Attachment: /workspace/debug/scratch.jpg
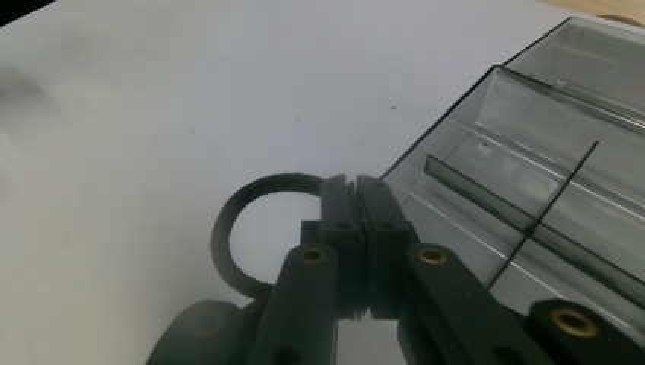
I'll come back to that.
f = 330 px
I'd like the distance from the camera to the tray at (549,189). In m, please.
It's about 0.180 metres away.

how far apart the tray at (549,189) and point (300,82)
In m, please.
0.184 metres or so.

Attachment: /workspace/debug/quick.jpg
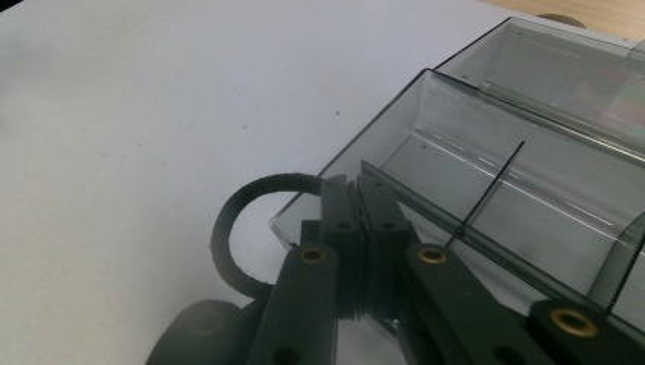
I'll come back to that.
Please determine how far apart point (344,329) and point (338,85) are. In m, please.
Estimated: 0.169 metres.

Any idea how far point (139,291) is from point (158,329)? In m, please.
Somewhere around 0.027 metres.

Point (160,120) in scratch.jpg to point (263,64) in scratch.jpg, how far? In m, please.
I'd say 0.097 metres.

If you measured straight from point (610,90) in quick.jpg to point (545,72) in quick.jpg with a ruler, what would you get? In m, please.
Best guess: 0.038 metres.

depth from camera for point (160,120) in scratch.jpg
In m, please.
I'd estimate 0.265 metres.

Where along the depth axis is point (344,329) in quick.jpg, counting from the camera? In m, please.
0.157 metres, roughly.

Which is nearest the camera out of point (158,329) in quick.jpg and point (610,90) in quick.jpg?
Point (158,329) in quick.jpg is closer.

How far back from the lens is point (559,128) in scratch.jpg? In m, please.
The depth is 0.178 metres.

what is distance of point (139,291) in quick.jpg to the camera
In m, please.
That's 0.183 metres.

